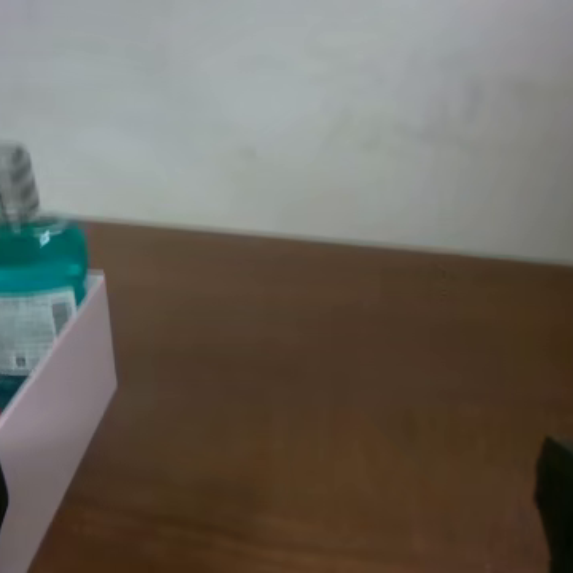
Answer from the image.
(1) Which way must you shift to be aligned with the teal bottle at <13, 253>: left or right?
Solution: left
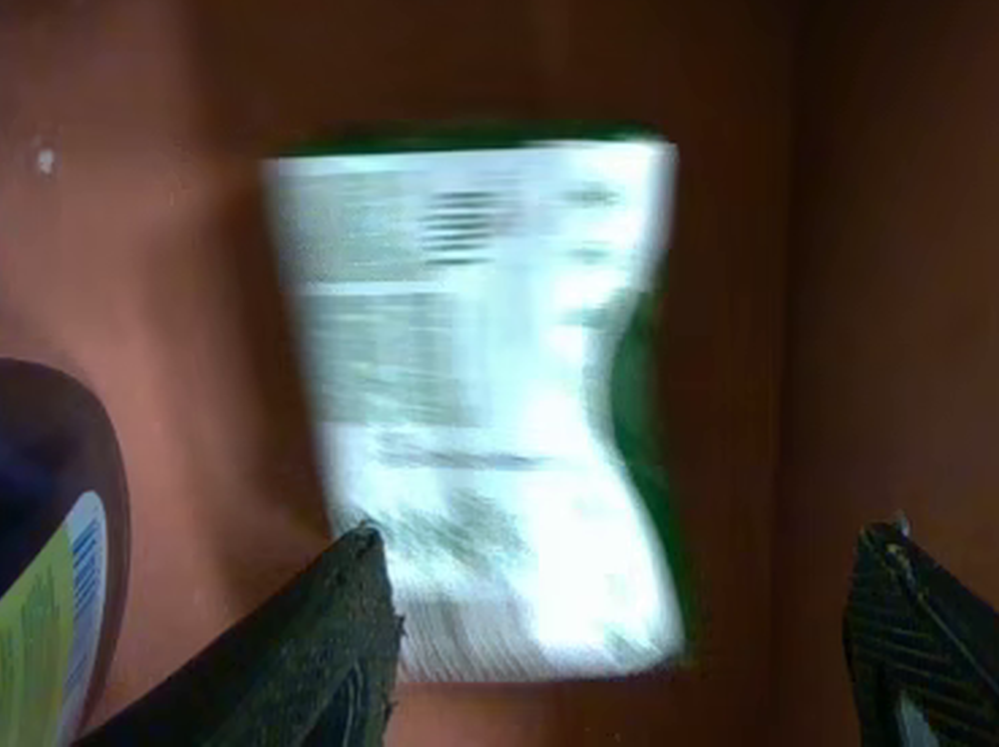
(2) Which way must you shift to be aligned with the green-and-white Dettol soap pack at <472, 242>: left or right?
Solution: left
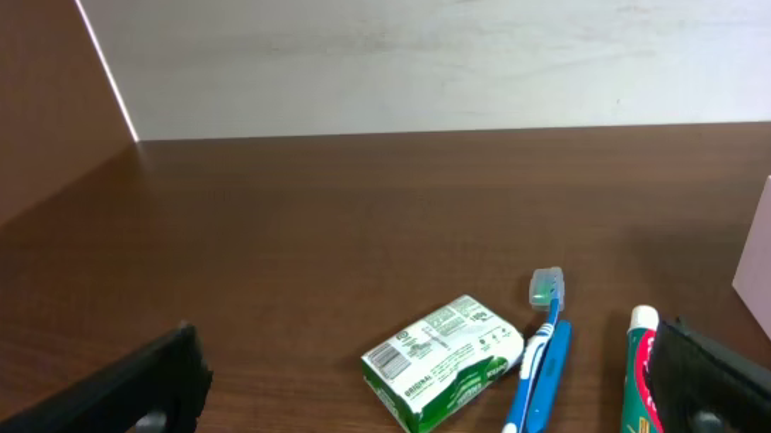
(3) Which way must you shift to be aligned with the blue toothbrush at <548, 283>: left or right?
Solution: right
